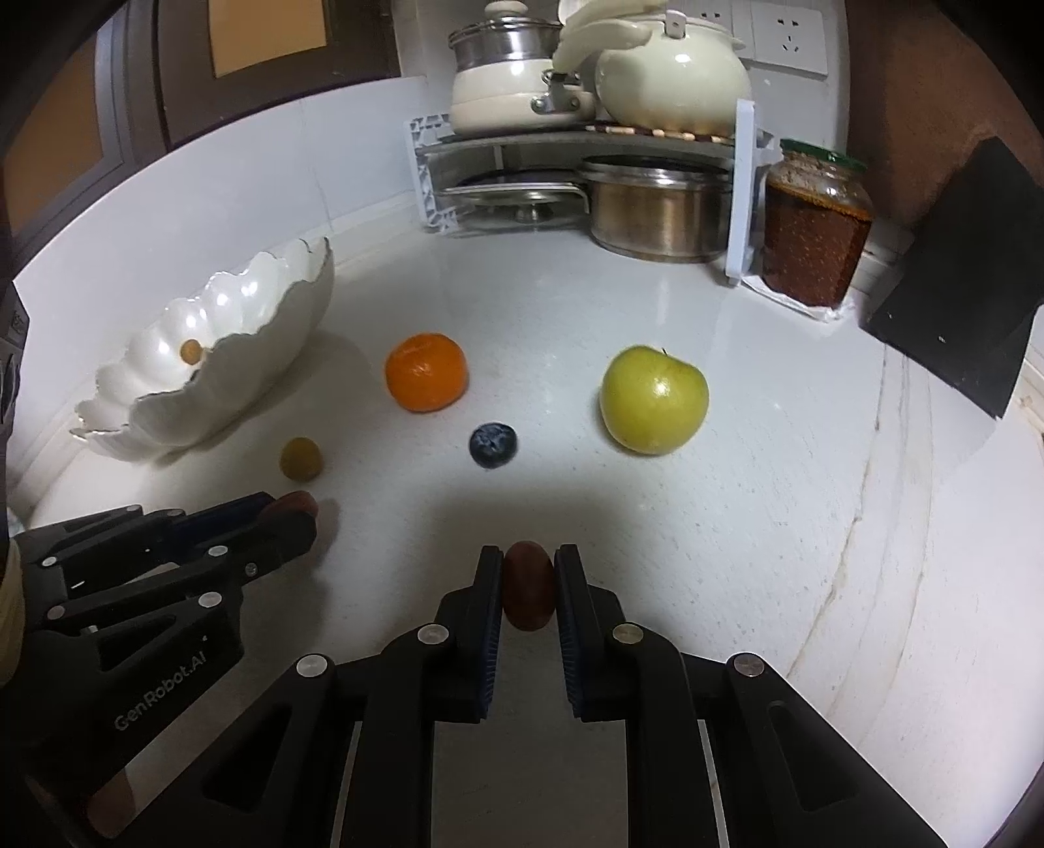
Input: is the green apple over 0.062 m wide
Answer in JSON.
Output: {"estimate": false}
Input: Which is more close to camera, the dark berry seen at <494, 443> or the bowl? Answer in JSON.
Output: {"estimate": "dark berry"}
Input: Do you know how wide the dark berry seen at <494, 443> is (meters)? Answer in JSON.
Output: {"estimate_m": 0.022}
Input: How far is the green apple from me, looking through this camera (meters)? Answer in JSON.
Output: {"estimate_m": 0.151}
